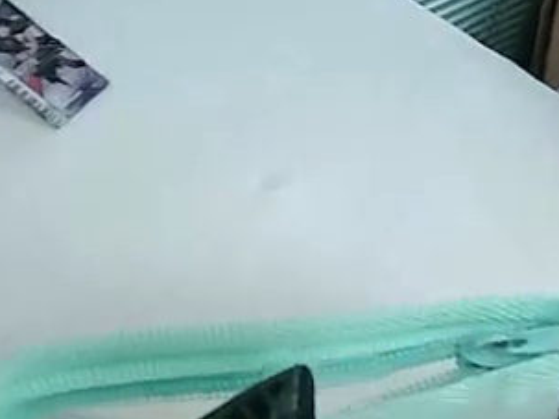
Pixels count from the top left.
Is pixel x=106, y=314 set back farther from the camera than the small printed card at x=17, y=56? No.
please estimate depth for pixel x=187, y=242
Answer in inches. 17.3 in.
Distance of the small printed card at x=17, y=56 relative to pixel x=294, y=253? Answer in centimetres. 19.5 cm.
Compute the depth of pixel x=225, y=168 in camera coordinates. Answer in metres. 0.476 m.
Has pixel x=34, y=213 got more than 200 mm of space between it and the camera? Yes.
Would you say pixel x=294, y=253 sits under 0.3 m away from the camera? No.
